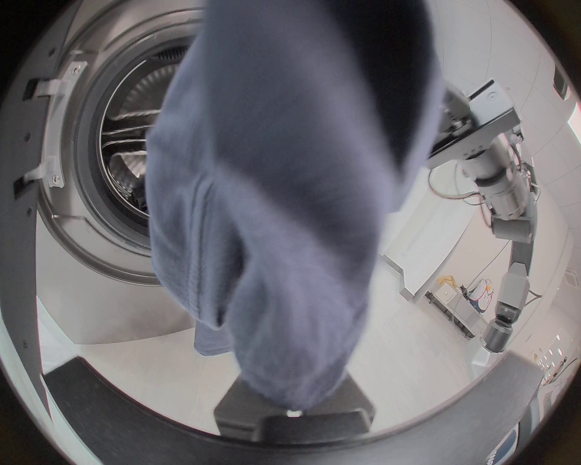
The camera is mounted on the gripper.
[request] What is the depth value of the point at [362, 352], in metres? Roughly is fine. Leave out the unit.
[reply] 0.6
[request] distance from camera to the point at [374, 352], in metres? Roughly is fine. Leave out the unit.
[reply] 0.6
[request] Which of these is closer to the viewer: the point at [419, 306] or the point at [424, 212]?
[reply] point at [419, 306]
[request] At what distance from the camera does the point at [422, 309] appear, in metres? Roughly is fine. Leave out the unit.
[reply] 1.4
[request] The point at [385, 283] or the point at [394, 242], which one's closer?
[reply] point at [385, 283]
